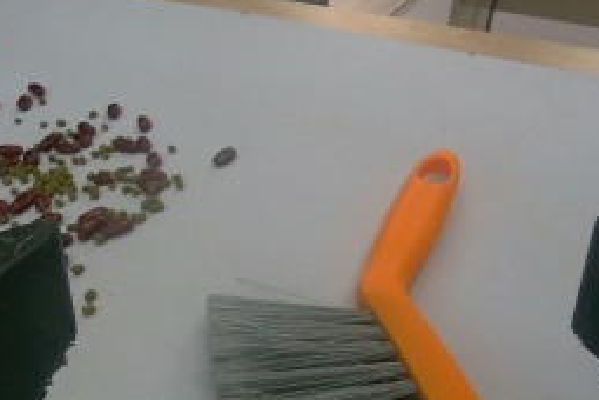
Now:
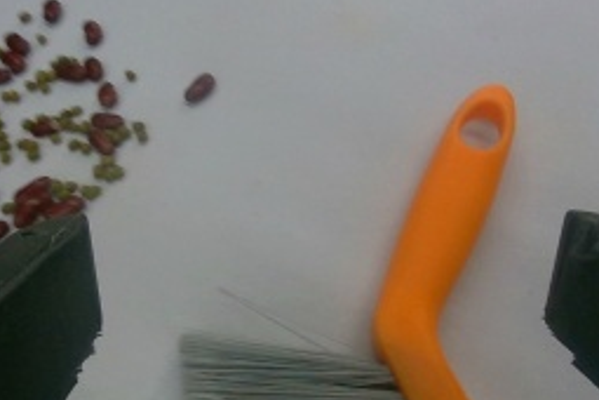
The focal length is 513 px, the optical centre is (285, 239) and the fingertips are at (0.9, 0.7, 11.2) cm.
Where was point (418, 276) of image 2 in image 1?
[391, 256]
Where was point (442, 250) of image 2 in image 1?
[409, 242]
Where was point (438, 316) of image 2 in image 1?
[410, 283]
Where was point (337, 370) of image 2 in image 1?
[329, 313]
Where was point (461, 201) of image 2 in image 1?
[421, 213]
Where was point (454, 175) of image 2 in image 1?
[415, 198]
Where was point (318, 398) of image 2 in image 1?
[315, 330]
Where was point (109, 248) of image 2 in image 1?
[149, 253]
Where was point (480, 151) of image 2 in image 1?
[434, 185]
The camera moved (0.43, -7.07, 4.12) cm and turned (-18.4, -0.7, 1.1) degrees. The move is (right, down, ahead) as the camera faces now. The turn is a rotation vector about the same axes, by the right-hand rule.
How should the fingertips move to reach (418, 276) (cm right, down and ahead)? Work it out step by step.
Match in image 1: (391, 256)
Lens distortion: small
With the camera's turn undone = (391, 256) rotated by (18.4, 0.7, -1.1) degrees = (401, 85)
Shift in y = 85 − 276 = -191 px
Pixels from centre = 85 − 239 = -154 px
Depth = (focal length × move down − pixels from centre × move ahead) ÷ shift = (513 × (-7.07) − (-154) × 4.12) ÷ (-191) = (-3626.91 − (-634.48)) ÷ (-191) = -2992.43 ÷ (-191) = 15.7 cm
Right of the camera = (x − centre x) × depth ÷ focal length = (418 − 285) × 15.7 ÷ 513 = 4.1 cm
Down from the camera = (y − centre y) × depth ÷ focal length = (276 − 239) × 15.7 ÷ 513 = 1.1 cm
From the fingertips = (right, down, depth) − fingertips = (4.1, 1.1, 15.7) − (0.9, 0.7, 11.2) = (3.2, 0.4, 4.5) cm
Would the fingertips close on that exact spot? no
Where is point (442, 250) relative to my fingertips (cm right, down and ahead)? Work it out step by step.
Match in image 1: (409, 242)
Lens distortion: small
With the camera's turn undone = (409, 242) rotated by (18.4, 0.7, -1.1) degrees = (421, 69)
Shift in y = 69 − 250 = -181 px
Pixels from centre = 69 − 239 = -170 px
Depth = (focal length × move down − pixels from centre × move ahead) ÷ shift = (513 × (-7.07) − (-170) × 4.12) ÷ (-181) = (-3626.91 − (-700.4)) ÷ (-181) = -2926.51 ÷ (-181) = 16.2 cm
Right of the camera = (x − centre x) × depth ÷ focal length = (442 − 285) × 16.2 ÷ 513 = 5.0 cm
Down from the camera = (y − centre y) × depth ÷ focal length = (250 − 239) × 16.2 ÷ 513 = 0.3 cm
From the fingertips = (right, down, depth) − fingertips = (5.0, 0.3, 16.2) − (0.9, 0.7, 11.2) = (4.1, -0.4, 5.0) cm
Would the fingertips close on that exact spot? no
